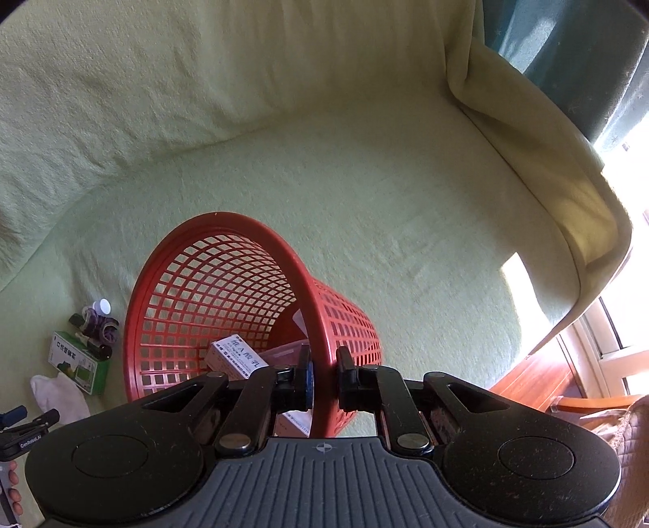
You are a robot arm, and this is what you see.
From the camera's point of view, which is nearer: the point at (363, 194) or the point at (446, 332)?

The point at (446, 332)

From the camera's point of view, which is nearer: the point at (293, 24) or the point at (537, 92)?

The point at (293, 24)

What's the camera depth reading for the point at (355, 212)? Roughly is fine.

Approx. 17 inches

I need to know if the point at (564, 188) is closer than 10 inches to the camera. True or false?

False

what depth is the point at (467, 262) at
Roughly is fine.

Approx. 17 inches

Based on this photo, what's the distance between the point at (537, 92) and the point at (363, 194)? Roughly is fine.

Approx. 17 inches

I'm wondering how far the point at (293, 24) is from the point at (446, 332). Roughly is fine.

Approx. 19 inches

